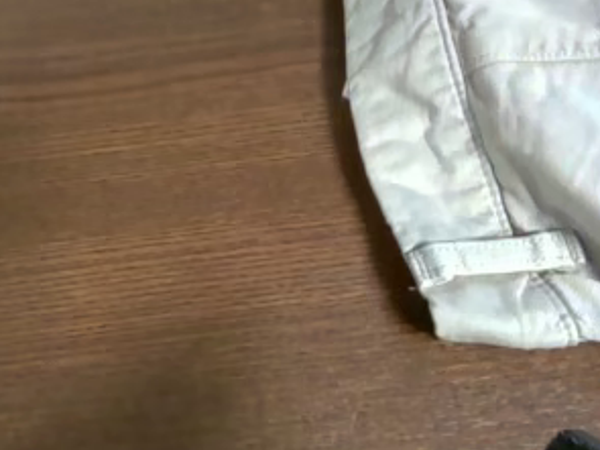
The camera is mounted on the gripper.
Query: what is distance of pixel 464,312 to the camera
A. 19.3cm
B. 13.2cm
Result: A
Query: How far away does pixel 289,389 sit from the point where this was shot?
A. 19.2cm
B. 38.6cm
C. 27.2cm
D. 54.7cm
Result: A
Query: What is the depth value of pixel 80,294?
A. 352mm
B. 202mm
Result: B
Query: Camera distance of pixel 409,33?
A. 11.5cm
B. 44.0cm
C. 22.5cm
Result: C
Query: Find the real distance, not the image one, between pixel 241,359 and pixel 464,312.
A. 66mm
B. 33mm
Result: A
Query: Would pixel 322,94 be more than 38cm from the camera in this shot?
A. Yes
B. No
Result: B
